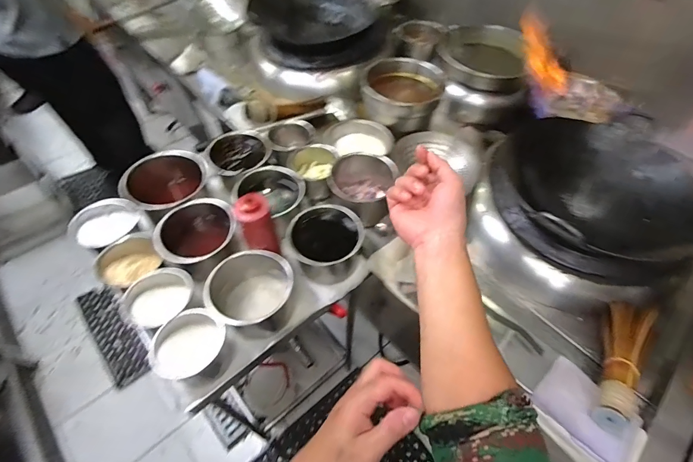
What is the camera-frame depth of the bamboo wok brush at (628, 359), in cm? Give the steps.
Opposite edges: (635, 305), (609, 432)
Actual span across the view ≈ 23.4 cm
Apparent span = √((635 - 609)² + (432 - 305)²) = 130 px
Focal length ≈ 350 px
Distance from the camera = focal length · actual span / apparent span = 350 · 23.4 / 130 = 63.0 cm
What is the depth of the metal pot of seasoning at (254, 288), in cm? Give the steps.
Opposite edges: (203, 288), (292, 288)
Actual span across the view ≈ 17.5 cm
Apparent span = 292 - 203 = 89 px
Distance from the camera = focal length · actual span / apparent span = 350 · 17.5 / 89 = 68.8 cm
